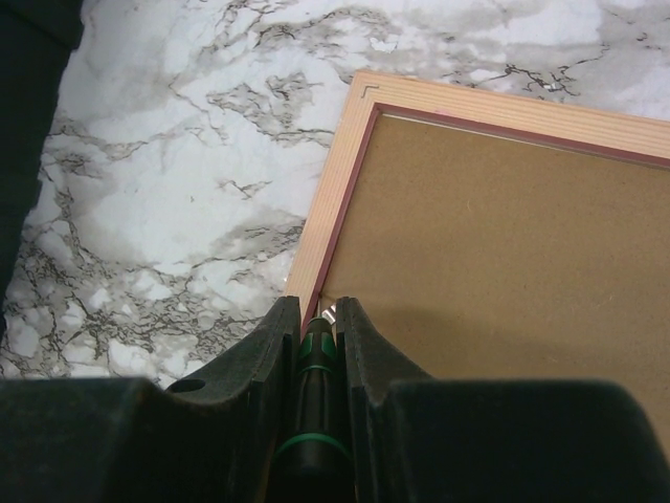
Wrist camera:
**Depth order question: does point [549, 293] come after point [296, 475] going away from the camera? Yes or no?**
Yes

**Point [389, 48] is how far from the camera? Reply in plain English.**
Point [389, 48] sits about 226 mm away.

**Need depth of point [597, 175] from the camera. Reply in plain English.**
Point [597, 175] sits about 184 mm away.

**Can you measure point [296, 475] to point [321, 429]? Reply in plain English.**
Straight line: 11 mm.

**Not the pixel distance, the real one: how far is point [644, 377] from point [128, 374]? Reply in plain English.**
My estimate is 273 mm.

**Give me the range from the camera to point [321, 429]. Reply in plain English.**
86 mm or so.

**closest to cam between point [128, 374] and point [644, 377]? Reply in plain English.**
Looks like point [644, 377].

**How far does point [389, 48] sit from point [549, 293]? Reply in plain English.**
Looks like 153 mm.

